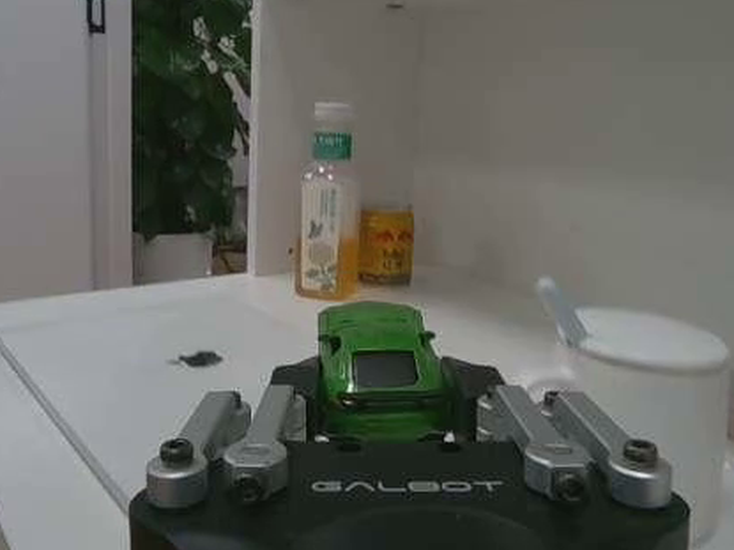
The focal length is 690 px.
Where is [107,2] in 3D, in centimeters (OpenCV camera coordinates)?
(-74.8, -78.4, 191.4)

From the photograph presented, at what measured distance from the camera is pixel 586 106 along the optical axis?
710 millimetres

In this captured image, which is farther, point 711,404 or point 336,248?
point 336,248

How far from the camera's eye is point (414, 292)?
0.773 meters

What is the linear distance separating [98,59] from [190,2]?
2.249 feet

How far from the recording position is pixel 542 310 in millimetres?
744

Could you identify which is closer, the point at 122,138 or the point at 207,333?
the point at 207,333

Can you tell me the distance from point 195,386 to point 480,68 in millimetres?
534

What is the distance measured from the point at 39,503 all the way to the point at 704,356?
1.101ft

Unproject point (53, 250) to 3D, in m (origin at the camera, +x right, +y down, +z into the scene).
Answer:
(-0.930, -0.075, 2.031)

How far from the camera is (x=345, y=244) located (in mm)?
717

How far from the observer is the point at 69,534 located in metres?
0.330

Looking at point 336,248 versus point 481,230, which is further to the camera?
point 481,230

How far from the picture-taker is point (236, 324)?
60.0cm

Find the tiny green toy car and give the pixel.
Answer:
[386, 365]

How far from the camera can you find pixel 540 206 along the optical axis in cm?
77.4

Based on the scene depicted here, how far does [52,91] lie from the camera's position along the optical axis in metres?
1.908

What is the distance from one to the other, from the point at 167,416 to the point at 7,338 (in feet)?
0.645
